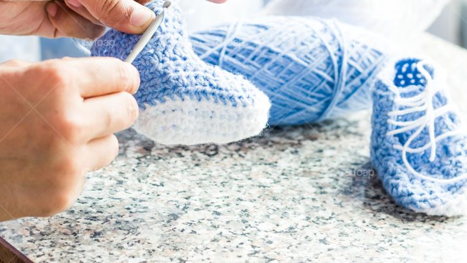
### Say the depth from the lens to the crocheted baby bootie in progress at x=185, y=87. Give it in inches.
The range from the camera to the crocheted baby bootie in progress at x=185, y=87 is 22.1 inches.

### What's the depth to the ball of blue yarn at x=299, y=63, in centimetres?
The ball of blue yarn at x=299, y=63 lies at roughly 63.6 centimetres from the camera.

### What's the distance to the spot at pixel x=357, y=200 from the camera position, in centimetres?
From where the picture was taken, the spot at pixel x=357, y=200 is about 58.8 centimetres away.

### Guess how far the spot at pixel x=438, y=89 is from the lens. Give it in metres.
The depth of the spot at pixel x=438, y=89 is 0.608 metres.

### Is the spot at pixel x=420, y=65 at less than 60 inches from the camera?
yes

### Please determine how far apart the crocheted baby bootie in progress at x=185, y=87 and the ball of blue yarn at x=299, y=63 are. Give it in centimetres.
A string stretched from the crocheted baby bootie in progress at x=185, y=87 to the ball of blue yarn at x=299, y=63 would measure 10.4 centimetres.

